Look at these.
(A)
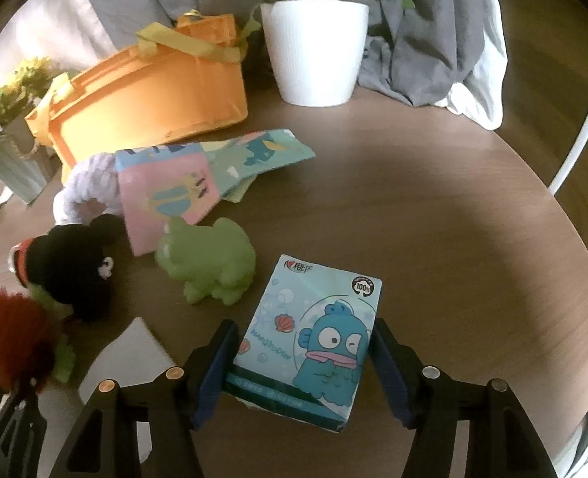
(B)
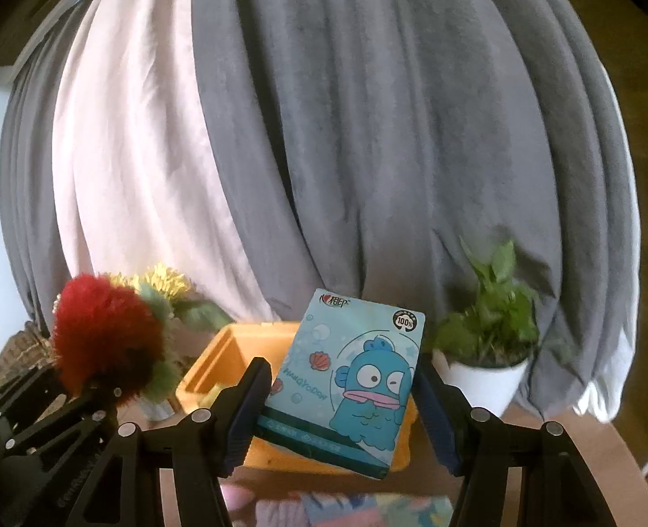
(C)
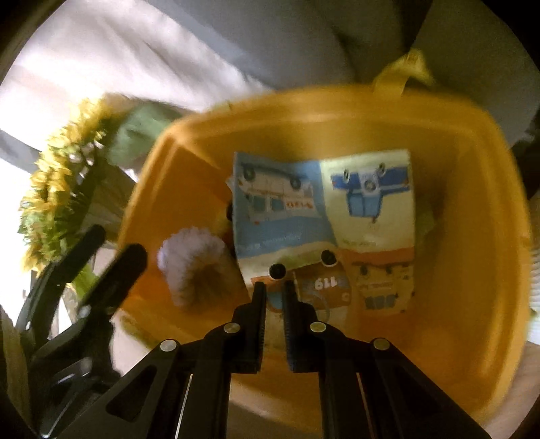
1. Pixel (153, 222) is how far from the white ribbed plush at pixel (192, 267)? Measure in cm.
6 centimeters.
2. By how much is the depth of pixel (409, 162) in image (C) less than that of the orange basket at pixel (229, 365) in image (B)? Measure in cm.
27 centimeters.
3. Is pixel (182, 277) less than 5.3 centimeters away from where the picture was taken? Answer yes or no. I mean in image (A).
No.
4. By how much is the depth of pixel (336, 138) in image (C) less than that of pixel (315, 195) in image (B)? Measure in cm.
23 centimeters.
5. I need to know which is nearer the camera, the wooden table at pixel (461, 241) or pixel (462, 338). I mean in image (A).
Pixel (462, 338).
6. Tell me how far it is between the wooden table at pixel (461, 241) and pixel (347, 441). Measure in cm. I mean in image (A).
17 centimeters.
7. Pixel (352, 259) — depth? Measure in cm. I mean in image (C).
16 centimeters.
